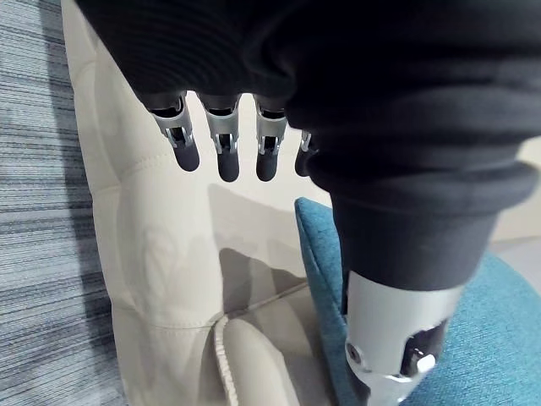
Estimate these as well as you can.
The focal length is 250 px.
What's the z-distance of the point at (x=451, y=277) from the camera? Somewhere near 6.2 centimetres.
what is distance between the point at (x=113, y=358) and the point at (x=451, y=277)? About 61.1 centimetres, straight-line.
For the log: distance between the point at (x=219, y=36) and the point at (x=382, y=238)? I'd say 6.1 centimetres.
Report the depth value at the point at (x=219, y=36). Roughly 5.9 centimetres from the viewpoint.
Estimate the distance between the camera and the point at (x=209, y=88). Estimated at 8.3 centimetres.
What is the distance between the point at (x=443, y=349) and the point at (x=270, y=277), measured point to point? approx 21.8 centimetres
